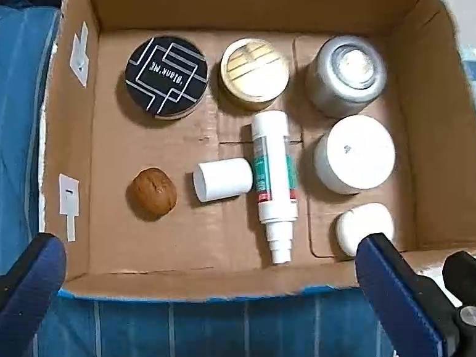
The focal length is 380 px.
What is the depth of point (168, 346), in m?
0.290
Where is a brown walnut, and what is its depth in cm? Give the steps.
Position in the image: (154, 193)
Edge pixels: (135, 177), (169, 212)
Span in pixels = √((169 − 135)² + (212 − 177)²) = 49 px
True span ≈ 4.0 cm
Distance from the camera = focal length × true span ÷ span in pixels = 380 × 4.0 ÷ 49 = 31.0 cm
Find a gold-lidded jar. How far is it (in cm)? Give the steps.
Position in the image: (254, 73)
Edge pixels: (226, 48), (277, 97)
Span in pixels = √((277 − 226)² + (97 − 48)²) = 71 px
True span ≈ 6.4 cm
Distance from the camera = focal length × true span ÷ span in pixels = 380 × 6.4 ÷ 71 = 34.3 cm
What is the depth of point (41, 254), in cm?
10.0
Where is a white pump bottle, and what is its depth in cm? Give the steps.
Position in the image: (274, 184)
Edge pixels: (254, 189), (292, 185)
Span in pixels = √((292 − 254)² + (189 − 185)²) = 38 px
True span ≈ 3.2 cm
Distance from the camera = focal length × true span ÷ span in pixels = 380 × 3.2 ÷ 38 = 32.0 cm
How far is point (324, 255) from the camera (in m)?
0.320
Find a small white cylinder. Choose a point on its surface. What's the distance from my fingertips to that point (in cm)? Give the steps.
Where the fingertips would meet: pixel (207, 224), depth ≈ 13.1 cm
Small white cylinder: pixel (223, 179), depth ≈ 30.5 cm
Ahead = object depth − fingertip depth = 30.5 − 13.1 = 17.4 cm
Right of the fingertips ≈ 1.3 cm
Down from the fingertips ≈ 0.9 cm
Total distance = √(ahead² + right² + down²) = √(17.4² + 1.3² + 0.9²) = 17.5 cm
